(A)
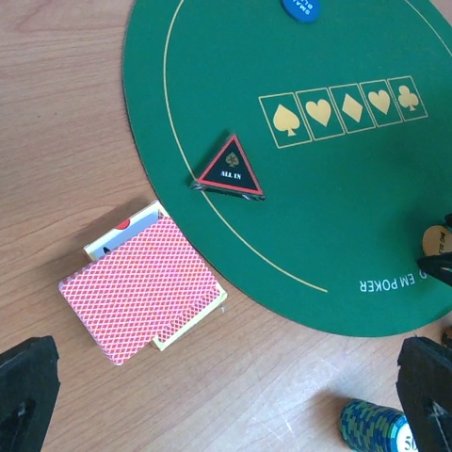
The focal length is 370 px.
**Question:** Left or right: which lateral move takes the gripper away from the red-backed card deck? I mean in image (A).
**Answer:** right

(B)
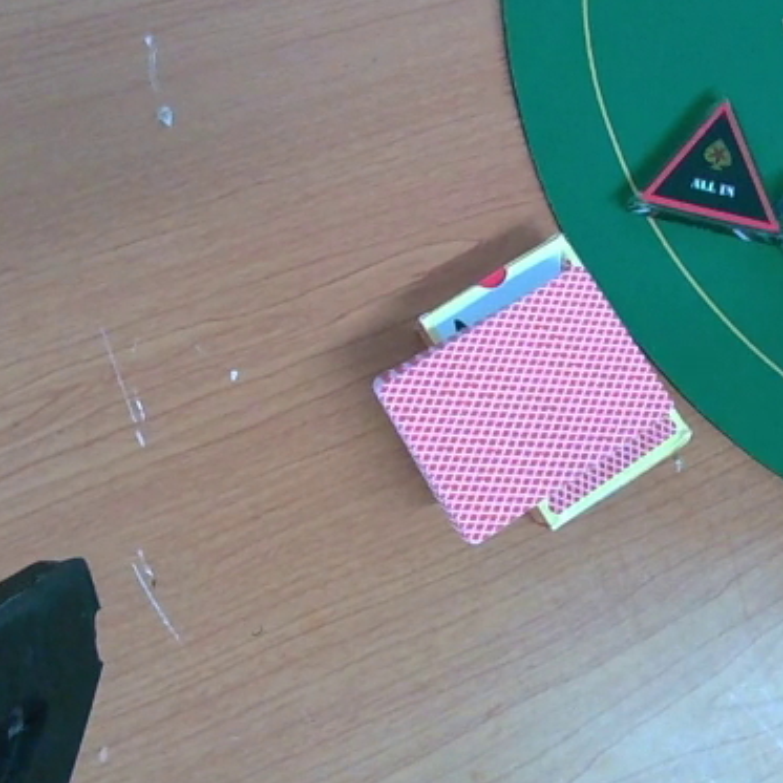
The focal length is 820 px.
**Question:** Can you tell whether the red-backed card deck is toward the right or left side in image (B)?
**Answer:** right

